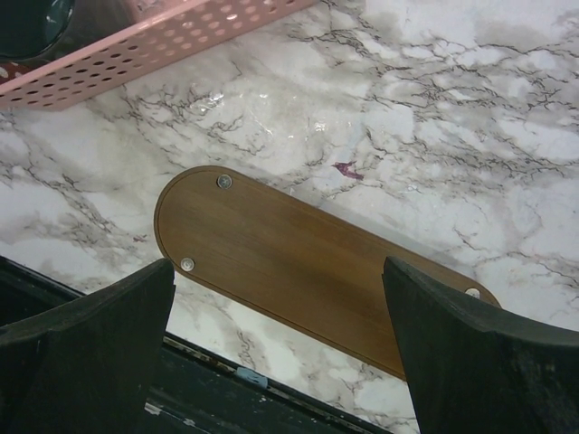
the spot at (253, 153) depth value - 31.2 centimeters.
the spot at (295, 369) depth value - 33.4 centimeters.
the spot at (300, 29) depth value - 29.4 centimeters.
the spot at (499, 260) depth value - 29.9 centimeters.
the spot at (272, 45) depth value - 29.8 centimeters.
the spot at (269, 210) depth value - 28.9 centimeters.
